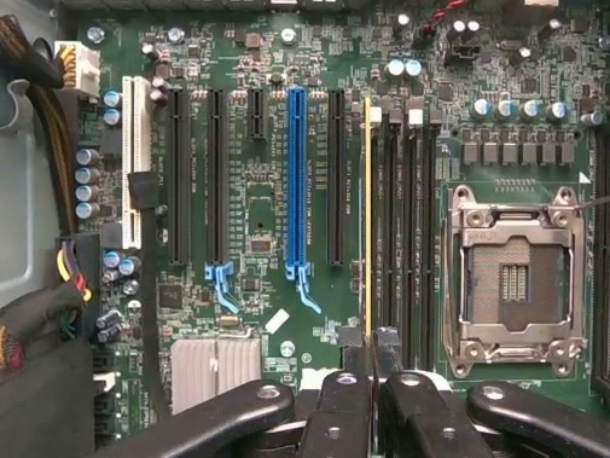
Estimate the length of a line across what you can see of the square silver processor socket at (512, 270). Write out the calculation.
Physical size ≈ 8.4 cm
Opposite edges: (512, 205), (514, 362)
Size in the image = √((514 − 512)² + (362 − 205)²) = 157 px
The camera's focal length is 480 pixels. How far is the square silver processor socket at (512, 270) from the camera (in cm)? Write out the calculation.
Depth = focal length × physical size / size in the image = 480 × 8.4 / 157 = 25.7 cm
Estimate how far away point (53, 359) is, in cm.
19.7
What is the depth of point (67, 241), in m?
0.23
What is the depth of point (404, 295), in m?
0.25
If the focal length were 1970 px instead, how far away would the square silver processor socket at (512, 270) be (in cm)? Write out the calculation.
Depth = focal length × physical size / size in the image = 1970 × 8.4 / 157 = 105.4 cm
